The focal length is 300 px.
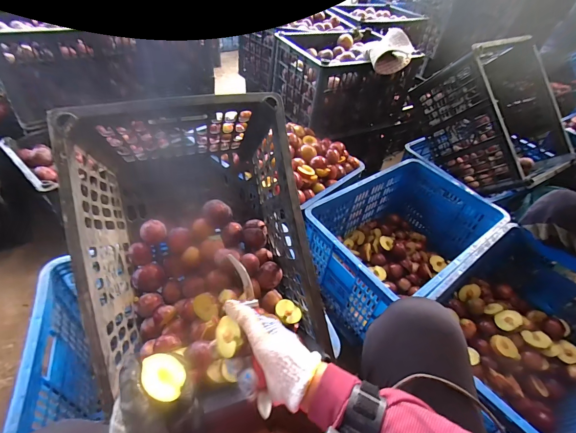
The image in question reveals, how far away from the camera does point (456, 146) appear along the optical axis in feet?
3.635

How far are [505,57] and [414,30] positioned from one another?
572 millimetres

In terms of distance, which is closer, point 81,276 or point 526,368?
point 81,276

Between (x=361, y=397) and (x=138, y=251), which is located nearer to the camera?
(x=361, y=397)

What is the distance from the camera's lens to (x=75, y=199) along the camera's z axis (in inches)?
17.03

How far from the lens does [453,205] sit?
105.4cm

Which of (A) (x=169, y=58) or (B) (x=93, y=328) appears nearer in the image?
(B) (x=93, y=328)

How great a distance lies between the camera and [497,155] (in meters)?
1.042

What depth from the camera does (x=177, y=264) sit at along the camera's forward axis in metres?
0.687

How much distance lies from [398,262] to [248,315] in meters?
0.750

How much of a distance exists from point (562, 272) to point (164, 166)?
1.105 metres

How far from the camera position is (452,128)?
109.9 centimetres

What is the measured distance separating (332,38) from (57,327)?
127.5 cm

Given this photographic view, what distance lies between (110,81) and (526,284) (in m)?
1.503

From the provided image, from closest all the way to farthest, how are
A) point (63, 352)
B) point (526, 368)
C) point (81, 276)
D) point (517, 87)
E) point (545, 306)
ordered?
1. point (81, 276)
2. point (63, 352)
3. point (526, 368)
4. point (545, 306)
5. point (517, 87)

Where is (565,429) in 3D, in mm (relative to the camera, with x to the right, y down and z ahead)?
(604, 463, 662)

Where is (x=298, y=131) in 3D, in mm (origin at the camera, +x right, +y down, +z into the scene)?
(35, -283, 1017)

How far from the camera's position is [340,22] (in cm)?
140.3

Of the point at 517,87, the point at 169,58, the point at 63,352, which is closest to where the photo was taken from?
the point at 63,352

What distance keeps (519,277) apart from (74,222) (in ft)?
3.785

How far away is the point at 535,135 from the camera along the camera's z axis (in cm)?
117.6

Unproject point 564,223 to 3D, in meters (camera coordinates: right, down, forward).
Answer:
(0.690, 0.018, 0.761)

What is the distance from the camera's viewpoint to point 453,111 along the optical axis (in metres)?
1.074
